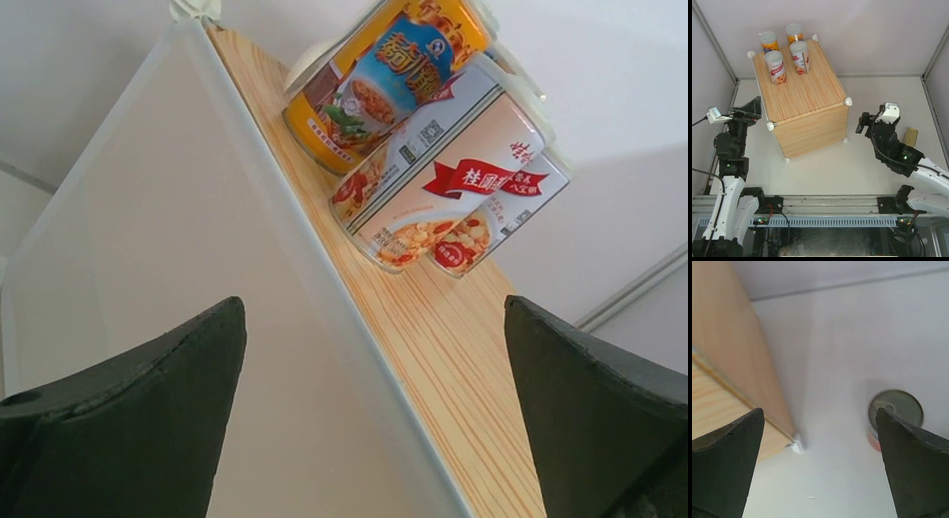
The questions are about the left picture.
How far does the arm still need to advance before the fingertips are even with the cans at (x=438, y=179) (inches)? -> 4.3 inches
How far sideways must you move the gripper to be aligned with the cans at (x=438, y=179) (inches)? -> 1.3 inches right
